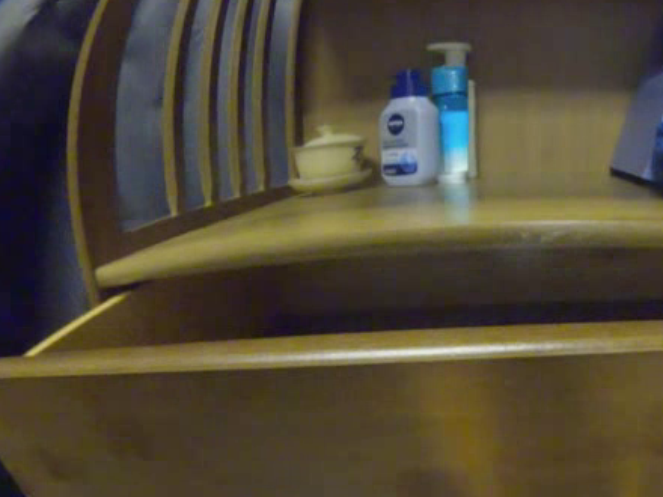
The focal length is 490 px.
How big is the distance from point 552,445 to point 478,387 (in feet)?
0.09

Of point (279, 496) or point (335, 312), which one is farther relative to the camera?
point (335, 312)

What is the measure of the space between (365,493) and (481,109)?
0.52m

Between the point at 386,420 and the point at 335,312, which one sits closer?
the point at 386,420

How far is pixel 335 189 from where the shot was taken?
0.51 metres

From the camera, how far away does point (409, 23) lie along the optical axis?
1.818 feet

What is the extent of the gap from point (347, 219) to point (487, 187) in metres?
0.16

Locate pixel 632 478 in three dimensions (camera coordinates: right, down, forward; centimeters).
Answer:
(7.5, 6.9, 9.7)

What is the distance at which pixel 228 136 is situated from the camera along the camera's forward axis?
467mm

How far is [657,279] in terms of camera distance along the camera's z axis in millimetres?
306

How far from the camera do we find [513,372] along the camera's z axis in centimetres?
10.5

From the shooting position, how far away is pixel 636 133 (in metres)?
0.41

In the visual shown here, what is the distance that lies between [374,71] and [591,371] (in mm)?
559

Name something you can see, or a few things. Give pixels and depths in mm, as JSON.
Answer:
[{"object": "small ceramic cup", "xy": [329, 158], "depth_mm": 507}, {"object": "wooden countertop", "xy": [520, 225], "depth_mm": 208}, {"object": "blue pump bottle", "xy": [452, 113], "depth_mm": 485}, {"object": "wooden drawer", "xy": [505, 443], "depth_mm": 109}]

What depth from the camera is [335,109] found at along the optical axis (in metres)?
0.60

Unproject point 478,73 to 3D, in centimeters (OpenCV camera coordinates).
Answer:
(14.2, -24.1, 53.7)

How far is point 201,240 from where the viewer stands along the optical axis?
329 mm
